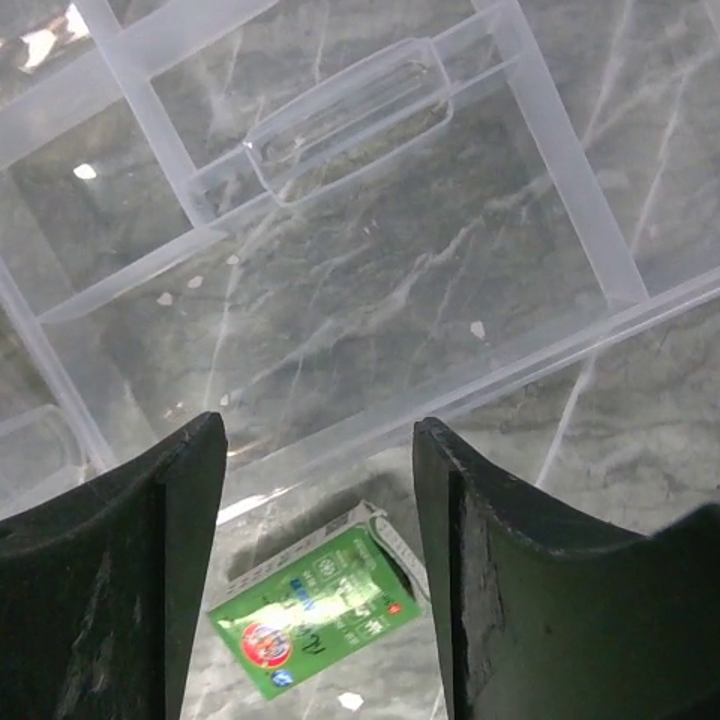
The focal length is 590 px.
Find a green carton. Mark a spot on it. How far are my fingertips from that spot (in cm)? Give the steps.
Where the fingertips would meet: pixel (328, 422), depth ≈ 14.9 cm
Green carton: pixel (348, 585), depth ≈ 16.6 cm
Ahead = object depth - fingertip depth = 16.6 - 14.9 = 1.7 cm
Right of the fingertips ≈ 0.5 cm
Down from the fingertips ≈ 4.8 cm
Total distance = √(ahead² + right² + down²) = √(1.7² + 0.5² + 4.8²) = 5.1 cm
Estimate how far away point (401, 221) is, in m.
0.168
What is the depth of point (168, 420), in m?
0.184
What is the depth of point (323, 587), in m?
0.167
